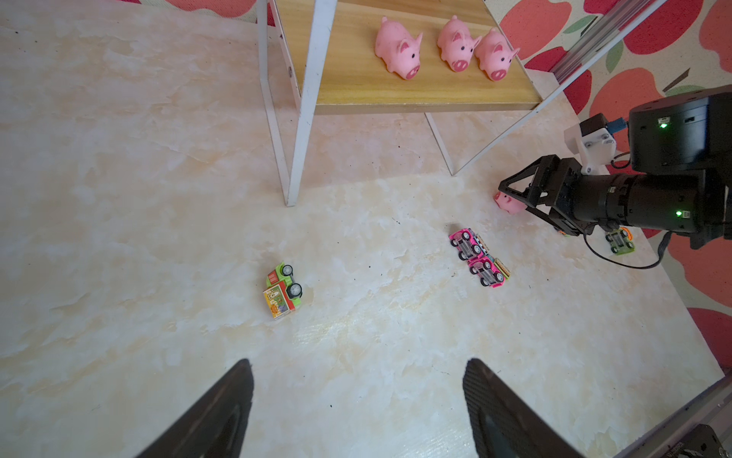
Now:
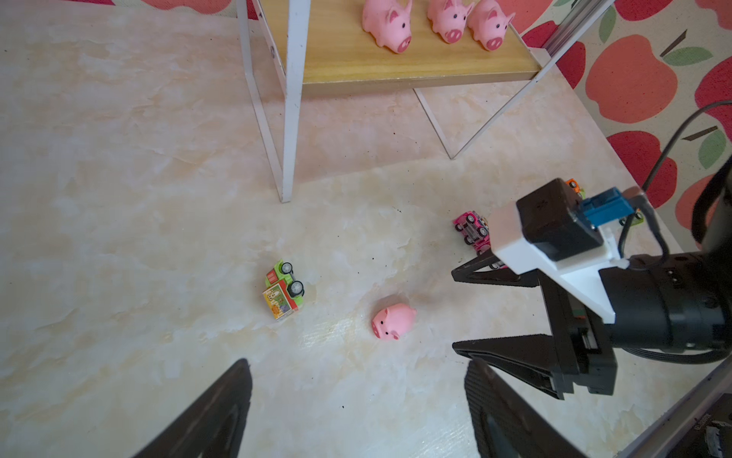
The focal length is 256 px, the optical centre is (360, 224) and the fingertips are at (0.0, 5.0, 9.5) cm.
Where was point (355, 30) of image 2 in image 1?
[368, 55]
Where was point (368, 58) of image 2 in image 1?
[378, 83]
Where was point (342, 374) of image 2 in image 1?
[332, 374]
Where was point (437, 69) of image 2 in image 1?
[442, 96]
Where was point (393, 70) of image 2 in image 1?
[401, 95]
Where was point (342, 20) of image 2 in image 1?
[357, 44]
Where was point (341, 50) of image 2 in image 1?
[353, 74]
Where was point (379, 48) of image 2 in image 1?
[389, 74]
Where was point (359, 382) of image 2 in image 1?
[348, 383]
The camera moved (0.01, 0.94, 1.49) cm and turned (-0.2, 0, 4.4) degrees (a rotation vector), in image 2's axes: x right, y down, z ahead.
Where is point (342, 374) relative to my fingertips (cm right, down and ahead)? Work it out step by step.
Match in image 1: (332, 374)
Lens distortion: small
Without the rotation = (332, 374) rotated by (0.2, 0, -4.4) degrees = (344, 375)
Parallax in x = 344 - 342 = 2 px, too small to triangulate
Estimated depth: about 26.5 cm
Right of the camera: about -1.9 cm
Down from the camera: about 14.5 cm
Offset = (right, down, depth) - fingertips = (-1.9, 14.5, 26.5) - (0.0, 5.0, 9.5) = (-1.9, 9.5, 17.0) cm
Between the fingers? no
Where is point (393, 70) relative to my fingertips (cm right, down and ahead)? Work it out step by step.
Match in image 1: (401, 95)
Lens distortion: small
Without the rotation = (401, 95) rotated by (0.2, 0, -4.4) degrees = (391, 91)
Parallax in y = 91 - 70 = 21 px
Pixels from centre = 91 - 224 = -133 px
Depth = (focal length * move down - pixels from centre * move ahead) / parallax = (256 * 0.94 - (-133) * 1.49) / 21 = (240.64 - (-198.17)) / 21 = 438.81 / 21 = 20.9 cm
Right of the camera: about 2.7 cm
Down from the camera: about -11.7 cm
Offset = (right, down, depth) - fingertips = (2.7, -11.7, 20.9) - (0.0, 5.0, 9.5) = (2.7, -16.7, 11.4) cm
Between the fingers? no
